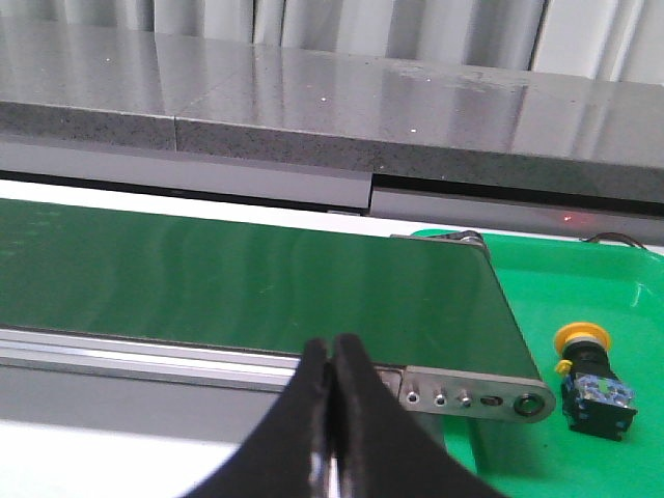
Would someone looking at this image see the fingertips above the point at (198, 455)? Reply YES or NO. YES.
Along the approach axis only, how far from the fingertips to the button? 18.5 centimetres.
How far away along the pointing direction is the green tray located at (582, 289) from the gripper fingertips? 33.9 centimetres.
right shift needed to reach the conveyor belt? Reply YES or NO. NO.
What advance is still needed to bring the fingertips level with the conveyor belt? 19.4 centimetres.
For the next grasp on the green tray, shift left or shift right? Right.
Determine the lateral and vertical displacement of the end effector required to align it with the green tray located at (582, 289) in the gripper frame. Right: 23.2 centimetres; down: 14.5 centimetres.
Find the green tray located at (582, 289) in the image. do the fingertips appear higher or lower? Lower.
